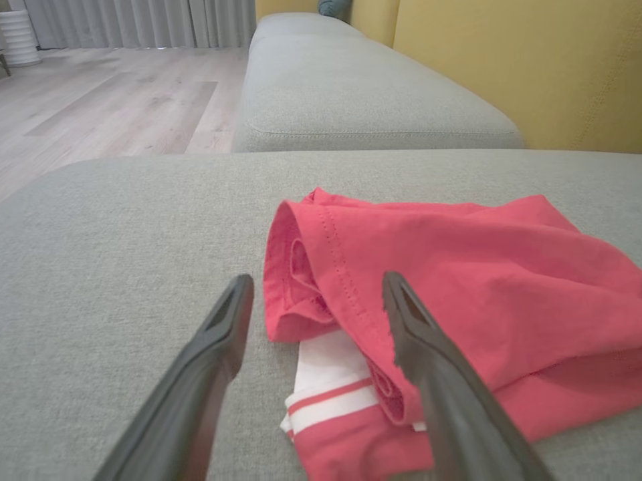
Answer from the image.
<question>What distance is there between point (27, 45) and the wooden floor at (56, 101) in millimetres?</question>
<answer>1281 millimeters or so.</answer>
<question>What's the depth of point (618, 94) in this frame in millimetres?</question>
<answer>I'd estimate 531 millimeters.</answer>
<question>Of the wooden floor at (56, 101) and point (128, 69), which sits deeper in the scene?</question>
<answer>Point (128, 69), I'd say.</answer>
